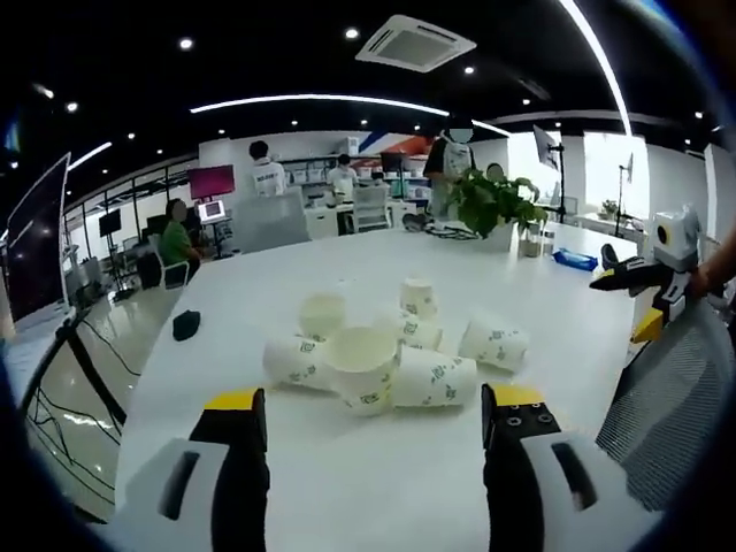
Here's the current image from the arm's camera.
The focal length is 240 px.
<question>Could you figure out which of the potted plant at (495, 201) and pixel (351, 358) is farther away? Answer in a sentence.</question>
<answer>When the potted plant at (495, 201) and pixel (351, 358) are compared by camera distance, the farther is the potted plant at (495, 201).</answer>
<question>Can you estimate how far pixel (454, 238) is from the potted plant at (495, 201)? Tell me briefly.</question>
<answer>Straight-line distance, the potted plant at (495, 201) to pixel (454, 238): 33.7 centimeters.</answer>
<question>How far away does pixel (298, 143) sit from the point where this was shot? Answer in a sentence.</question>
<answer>The camera is separated from pixel (298, 143) by 473.9 centimeters.</answer>
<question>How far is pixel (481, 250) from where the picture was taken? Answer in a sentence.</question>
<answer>The distance from the camera to pixel (481, 250) is 85.2 centimeters.</answer>
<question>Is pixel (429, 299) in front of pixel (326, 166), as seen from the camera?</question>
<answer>yes</answer>
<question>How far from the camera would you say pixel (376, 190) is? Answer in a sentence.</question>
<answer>The camera is separated from pixel (376, 190) by 314.2 centimeters.</answer>
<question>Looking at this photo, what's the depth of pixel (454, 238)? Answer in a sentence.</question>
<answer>Relative to the camera, pixel (454, 238) sits at a depth of 104.2 centimeters.</answer>
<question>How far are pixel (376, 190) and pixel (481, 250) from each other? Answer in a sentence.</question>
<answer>The real-world distance between pixel (376, 190) and pixel (481, 250) is approximately 254.5 centimeters.</answer>
